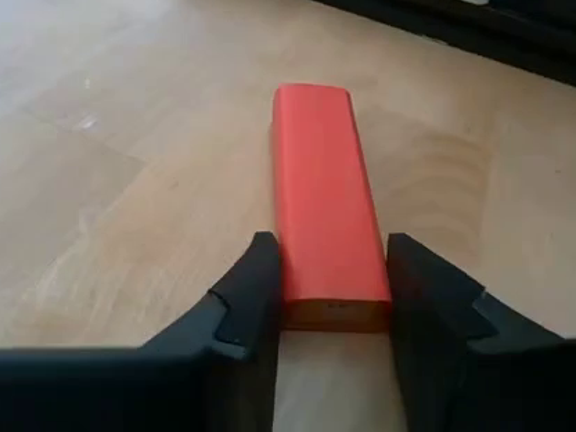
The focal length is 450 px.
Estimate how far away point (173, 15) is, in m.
0.165
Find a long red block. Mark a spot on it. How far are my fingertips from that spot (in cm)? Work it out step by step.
Where the fingertips would meet: pixel (323, 265), depth ≈ 11.0 cm
Long red block: pixel (319, 183), depth ≈ 11.1 cm
Forward = object depth - fingertip depth = 11.1 - 11.0 = 0.1 cm
Right of the fingertips ≈ -0.1 cm
Down from the fingertips ≈ -2.0 cm
Distance = √(forward² + right² + down²) = √(0.1² + (-0.1)² + (-2.0)²) = 2.0 cm
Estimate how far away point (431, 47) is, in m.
0.179
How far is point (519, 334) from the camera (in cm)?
6.2
